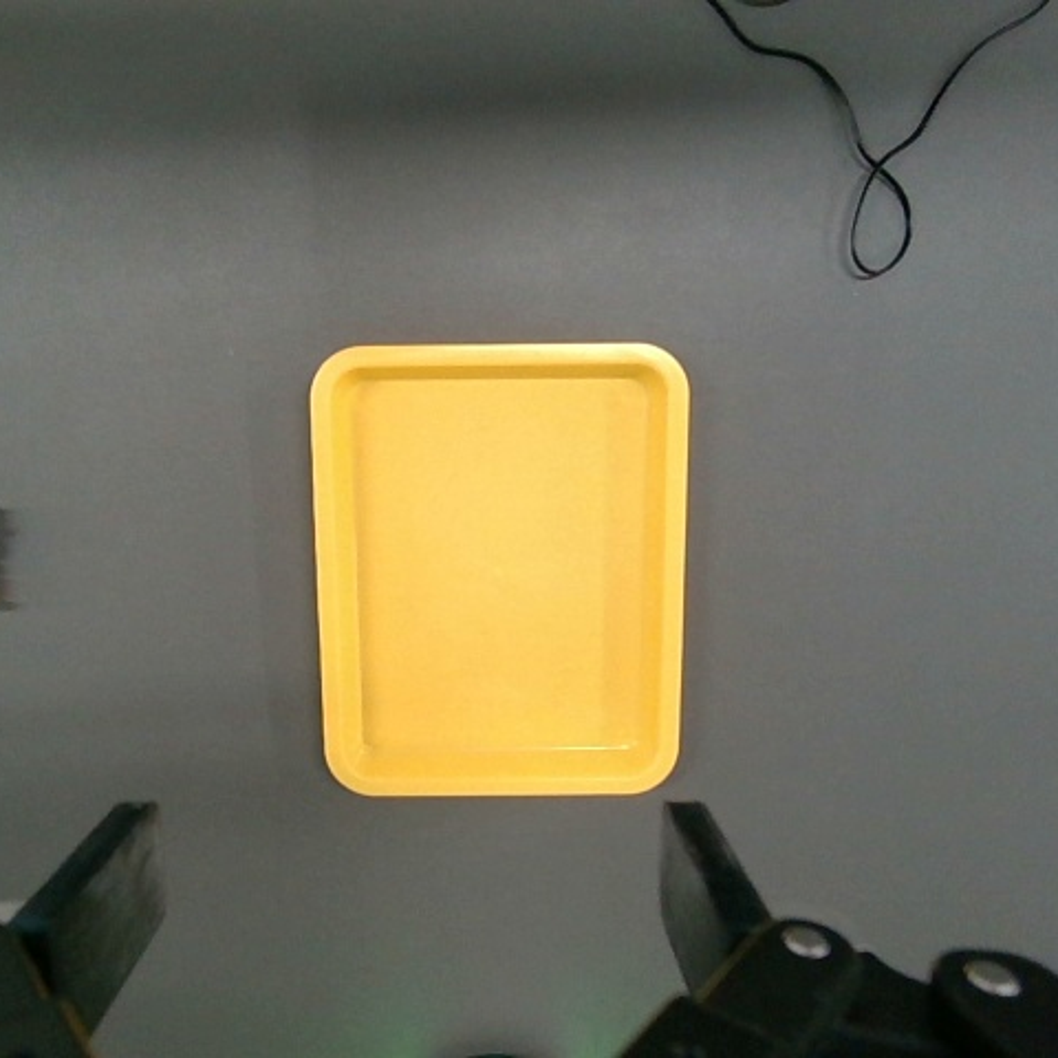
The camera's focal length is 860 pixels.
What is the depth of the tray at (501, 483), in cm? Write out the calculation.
Actual size ≈ 33.2 cm
Opposite edges: (498, 347), (503, 792)
Size in pixels = √((503 - 498)² + (792 - 347)²) = 445 px
Distance = focal length × actual size / size in pixels = 860 × 33.2 / 445 = 64.2 cm
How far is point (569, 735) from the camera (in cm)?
66.5
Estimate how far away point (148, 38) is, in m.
0.593
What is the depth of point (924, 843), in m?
0.674
